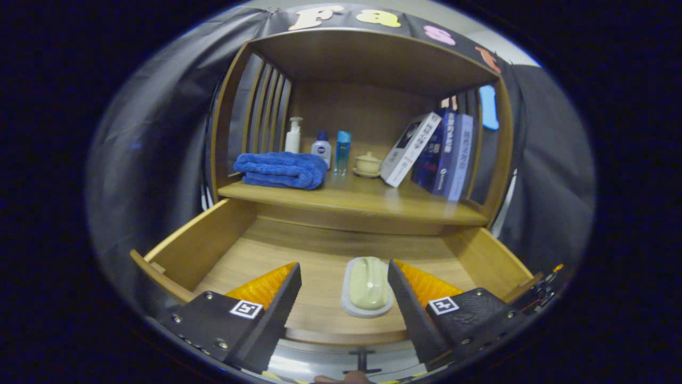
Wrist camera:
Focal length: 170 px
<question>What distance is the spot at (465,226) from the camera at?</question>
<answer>31.2 centimeters</answer>
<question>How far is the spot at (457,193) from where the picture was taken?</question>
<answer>37.8 centimeters</answer>
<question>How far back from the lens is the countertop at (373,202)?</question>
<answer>29.9 centimeters</answer>
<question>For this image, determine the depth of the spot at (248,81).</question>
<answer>48.0 centimeters</answer>
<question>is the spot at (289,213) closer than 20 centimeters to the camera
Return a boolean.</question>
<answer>false</answer>
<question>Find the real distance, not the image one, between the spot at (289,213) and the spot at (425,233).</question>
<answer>34.8 centimeters</answer>
